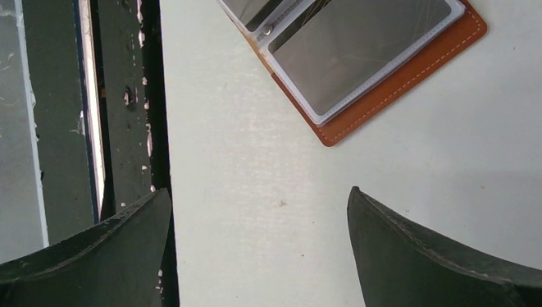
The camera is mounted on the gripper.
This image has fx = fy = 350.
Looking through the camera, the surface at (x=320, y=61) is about 20 centimeters away.
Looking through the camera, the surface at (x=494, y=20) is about 18 centimeters away.
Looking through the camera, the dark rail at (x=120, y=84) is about 26 centimeters away.
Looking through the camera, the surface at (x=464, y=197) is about 20 centimeters away.
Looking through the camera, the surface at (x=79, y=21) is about 27 centimeters away.
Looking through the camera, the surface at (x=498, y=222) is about 19 centimeters away.
